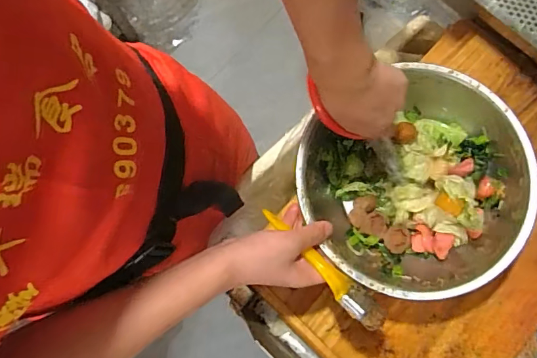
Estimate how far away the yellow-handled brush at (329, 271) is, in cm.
46.7
